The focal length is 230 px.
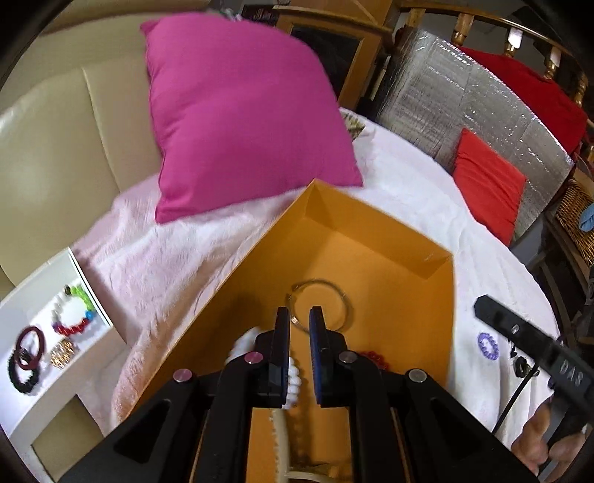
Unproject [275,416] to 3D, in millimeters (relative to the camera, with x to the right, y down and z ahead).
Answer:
(-15, 111, 129)

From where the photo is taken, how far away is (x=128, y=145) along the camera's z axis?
0.223m

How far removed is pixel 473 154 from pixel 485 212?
256mm

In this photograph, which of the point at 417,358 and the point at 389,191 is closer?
the point at 417,358

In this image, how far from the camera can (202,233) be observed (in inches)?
10.23

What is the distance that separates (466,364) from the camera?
216mm

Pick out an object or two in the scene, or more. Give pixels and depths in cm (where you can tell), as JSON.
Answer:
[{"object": "metal bangle", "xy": [345, 301]}, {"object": "big pink cushion", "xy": [238, 123], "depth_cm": 22.9}, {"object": "desk", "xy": [427, 193], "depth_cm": 50.1}, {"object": "orange box", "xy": [438, 297], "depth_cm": 22.7}, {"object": "white bracelet", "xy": [294, 375]}]

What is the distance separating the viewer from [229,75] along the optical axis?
211 mm

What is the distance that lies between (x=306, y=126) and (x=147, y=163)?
9.40 inches

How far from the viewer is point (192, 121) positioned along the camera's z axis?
0.208 m

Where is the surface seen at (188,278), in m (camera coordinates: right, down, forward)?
(-0.112, 0.024, 0.216)

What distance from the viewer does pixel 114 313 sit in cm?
17.4

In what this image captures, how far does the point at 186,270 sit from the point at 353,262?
0.194 m

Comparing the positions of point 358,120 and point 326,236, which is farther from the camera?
point 358,120

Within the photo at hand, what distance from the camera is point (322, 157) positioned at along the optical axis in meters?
0.344

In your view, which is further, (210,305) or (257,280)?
(257,280)

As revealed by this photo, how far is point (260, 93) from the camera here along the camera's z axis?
0.237 m

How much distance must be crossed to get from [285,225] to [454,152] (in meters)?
1.002
